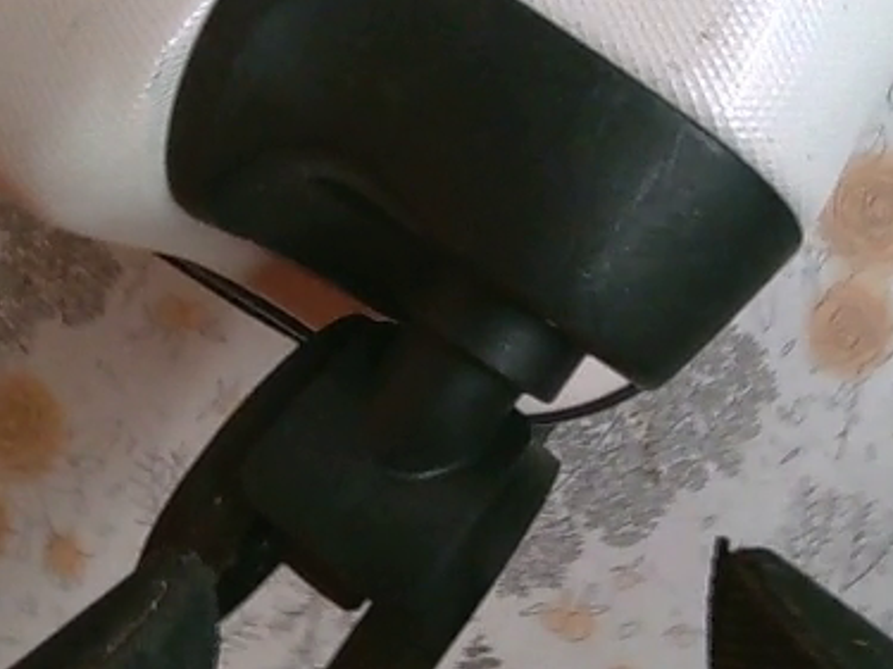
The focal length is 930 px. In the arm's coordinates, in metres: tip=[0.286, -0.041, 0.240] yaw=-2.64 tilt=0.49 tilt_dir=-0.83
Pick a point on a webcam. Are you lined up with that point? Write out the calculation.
Webcam: pixel (401, 508)
Where the gripper would land: (491, 525)
Offset right in the picture ≈ -0.011 m
Offset up in the picture ≈ 0.004 m
Picture right, in the arm's axes = (cos(yaw), sin(yaw)) = (cos(-2.64), sin(-2.64)) = (-0.877, -0.481)
Picture up, in the arm's axes = (-sin(yaw), cos(yaw)) = (0.481, -0.877)
Move = offset right * picture right + offset up * picture up = -0.011 * (-0.877, -0.481) + 0.004 * (0.481, -0.877) = (0.012, 0.002) m
Target = tip + move = (0.286, -0.041) + (0.012, 0.002) = (0.298, -0.039) m
Distance to move = sqrt(0.012^2 + 0.002^2) = 0.012 m
Lined up (within 0.02 m)? 0.012 < 0.02, so yes
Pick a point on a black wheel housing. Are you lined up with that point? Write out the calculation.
Black wheel housing: pixel (472, 160)
Where the gripper would land: (491, 525)
Offset right in the picture ≈ 0.001 m
Offset up in the picture ≈ 0.046 m
Picture right, in the arm's axes = (cos(yaw), sin(yaw)) = (cos(-2.64), sin(-2.64)) = (-0.877, -0.481)
Picture up, in the arm's axes = (-sin(yaw), cos(yaw)) = (0.481, -0.877)
Move = offset right * picture right + offset up * picture up = 0.001 * (-0.877, -0.481) + 0.046 * (0.481, -0.877) = (0.021, -0.041) m
Target = tip + move = (0.286, -0.041) + (0.021, -0.041) = (0.307, -0.082) m
Distance to move = sqrt(0.021^2 + (-0.041)^2) = 0.046 m
Lined up (within 0.02 m)? 0.046 >= 0.02, so no
